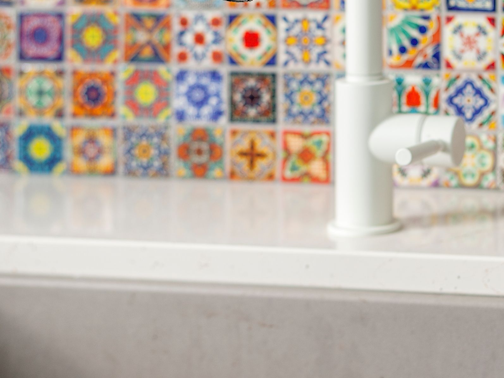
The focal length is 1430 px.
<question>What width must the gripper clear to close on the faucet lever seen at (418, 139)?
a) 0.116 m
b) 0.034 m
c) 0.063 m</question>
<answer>b</answer>
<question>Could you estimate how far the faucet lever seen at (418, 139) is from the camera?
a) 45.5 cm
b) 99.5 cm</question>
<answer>b</answer>
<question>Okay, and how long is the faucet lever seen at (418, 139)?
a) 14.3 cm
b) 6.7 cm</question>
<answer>b</answer>
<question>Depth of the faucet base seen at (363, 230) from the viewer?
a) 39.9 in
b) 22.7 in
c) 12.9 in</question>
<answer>a</answer>
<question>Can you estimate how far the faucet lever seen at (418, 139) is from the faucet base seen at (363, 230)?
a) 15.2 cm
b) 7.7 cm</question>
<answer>b</answer>
